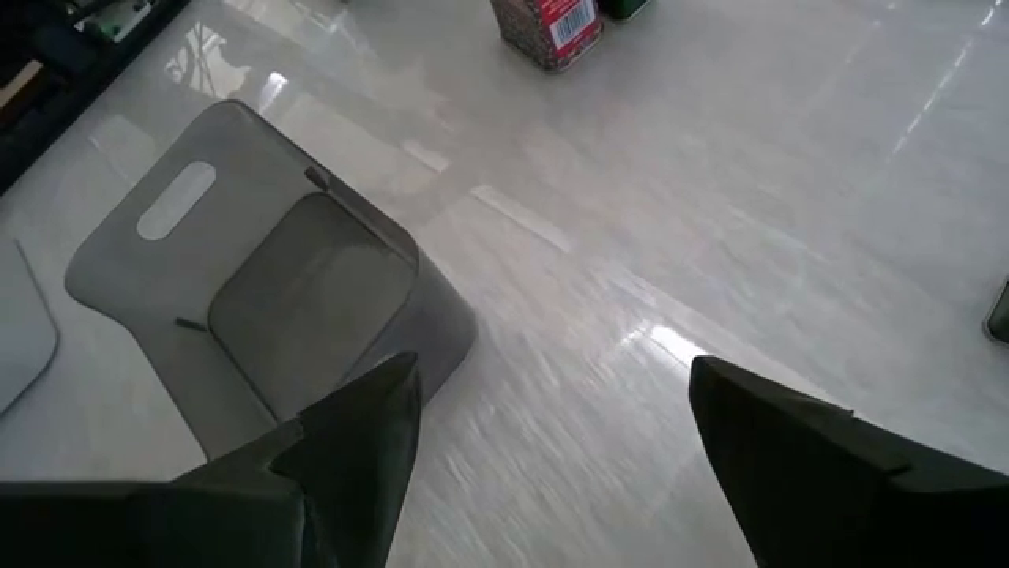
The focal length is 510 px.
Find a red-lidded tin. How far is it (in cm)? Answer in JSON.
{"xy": [552, 29], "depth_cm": 29.4}
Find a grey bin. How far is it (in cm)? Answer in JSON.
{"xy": [271, 292], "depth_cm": 33.7}
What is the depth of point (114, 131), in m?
0.50
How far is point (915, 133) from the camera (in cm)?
23.9
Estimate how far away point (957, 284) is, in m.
0.21
